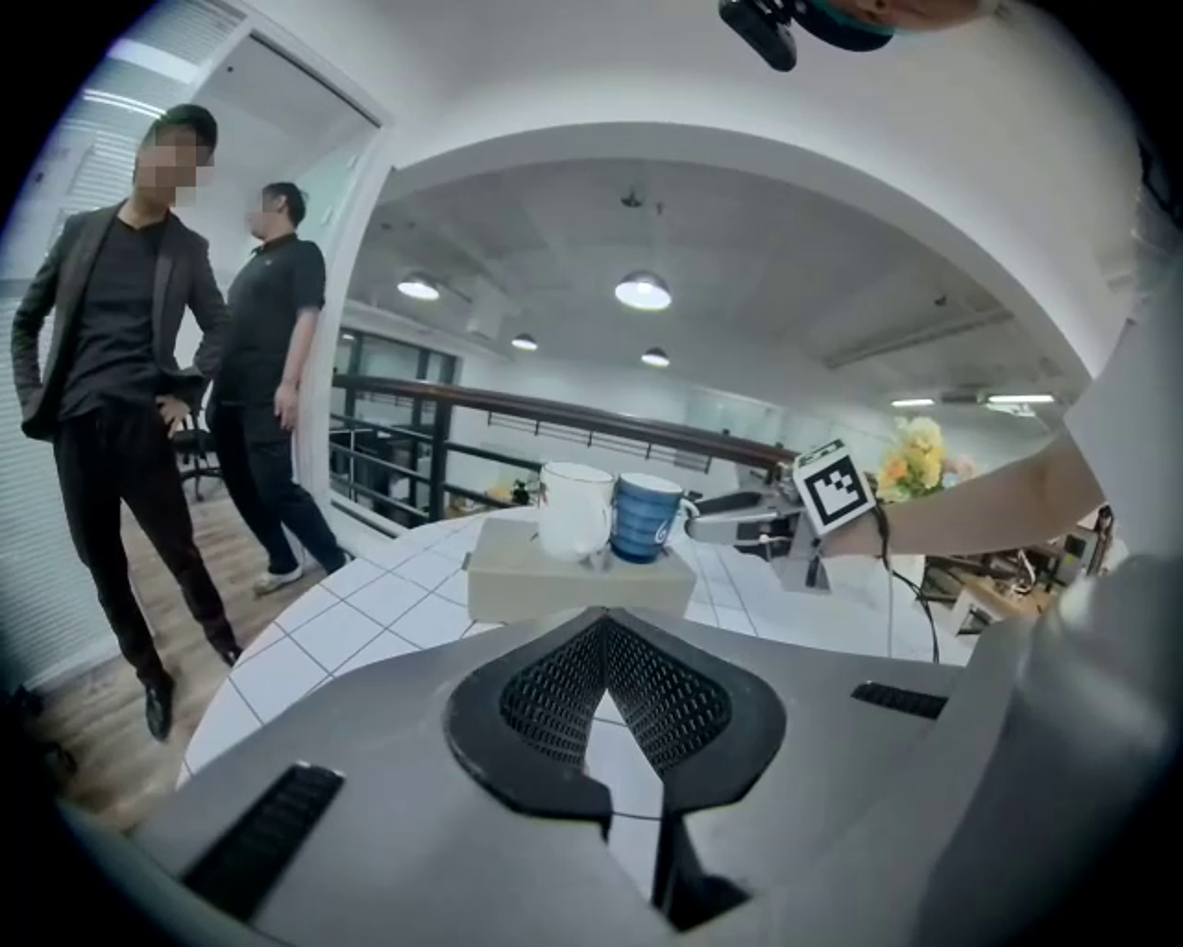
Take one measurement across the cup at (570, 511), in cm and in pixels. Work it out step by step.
Physical size ≈ 6.8 cm
Edges: (540, 510), (610, 514)
Size in pixels = √((610 - 540)² + (514 - 510)²) = 70 px
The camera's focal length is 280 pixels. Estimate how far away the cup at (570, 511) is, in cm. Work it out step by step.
Depth = focal length × physical size / size in pixels = 280 × 6.8 / 70 = 27.2 cm
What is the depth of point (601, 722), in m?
0.176
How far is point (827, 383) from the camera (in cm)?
488.6
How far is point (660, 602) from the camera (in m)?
0.290
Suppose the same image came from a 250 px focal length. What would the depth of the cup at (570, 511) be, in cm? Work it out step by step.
Depth = focal length × physical size / size in pixels = 250 × 6.8 / 70 = 24.3 cm
